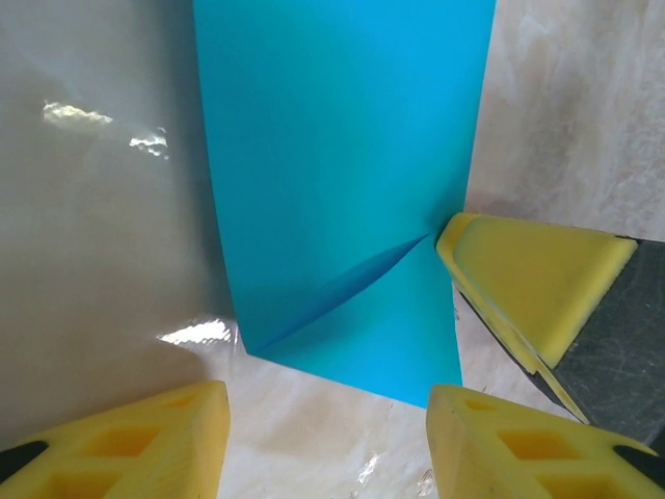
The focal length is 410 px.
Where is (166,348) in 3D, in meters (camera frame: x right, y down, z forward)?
(-0.033, 0.020, 0.086)

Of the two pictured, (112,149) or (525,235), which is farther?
(525,235)

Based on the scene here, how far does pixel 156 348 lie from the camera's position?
3.31 inches

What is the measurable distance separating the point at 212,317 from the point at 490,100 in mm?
116

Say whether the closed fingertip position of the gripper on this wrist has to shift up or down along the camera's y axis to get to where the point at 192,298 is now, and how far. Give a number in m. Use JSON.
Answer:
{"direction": "up", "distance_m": 0.025}

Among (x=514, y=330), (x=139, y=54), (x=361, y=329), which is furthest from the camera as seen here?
(x=361, y=329)

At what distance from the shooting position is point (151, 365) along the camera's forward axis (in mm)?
84

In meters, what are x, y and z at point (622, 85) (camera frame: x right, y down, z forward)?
(0.164, -0.092, 0.223)

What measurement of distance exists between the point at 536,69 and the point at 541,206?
0.07 metres

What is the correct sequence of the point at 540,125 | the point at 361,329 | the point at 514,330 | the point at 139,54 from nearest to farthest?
1. the point at 139,54
2. the point at 514,330
3. the point at 361,329
4. the point at 540,125

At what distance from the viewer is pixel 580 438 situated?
0.07 metres

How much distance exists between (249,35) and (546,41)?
12.9 cm

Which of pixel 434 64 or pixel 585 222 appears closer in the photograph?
pixel 434 64

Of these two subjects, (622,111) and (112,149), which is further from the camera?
(622,111)

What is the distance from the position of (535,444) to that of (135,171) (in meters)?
0.09

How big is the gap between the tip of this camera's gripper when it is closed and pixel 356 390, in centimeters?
4.7

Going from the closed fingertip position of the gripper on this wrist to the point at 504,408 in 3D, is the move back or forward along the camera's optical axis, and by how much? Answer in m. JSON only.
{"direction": "back", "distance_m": 0.017}

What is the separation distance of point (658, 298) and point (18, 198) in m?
0.12

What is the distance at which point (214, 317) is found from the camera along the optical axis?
0.299ft

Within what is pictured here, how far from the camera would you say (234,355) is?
98 millimetres

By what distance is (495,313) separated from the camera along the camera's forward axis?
10.9 centimetres

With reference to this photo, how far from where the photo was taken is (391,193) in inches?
4.51

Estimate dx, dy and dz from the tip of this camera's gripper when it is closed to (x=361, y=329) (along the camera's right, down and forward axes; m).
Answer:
(0.010, -0.011, 0.030)

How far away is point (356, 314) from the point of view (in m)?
0.12

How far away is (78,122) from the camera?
0.06 metres

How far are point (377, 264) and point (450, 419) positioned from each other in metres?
0.05

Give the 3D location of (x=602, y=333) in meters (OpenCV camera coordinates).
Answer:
(0.062, 0.018, 0.090)
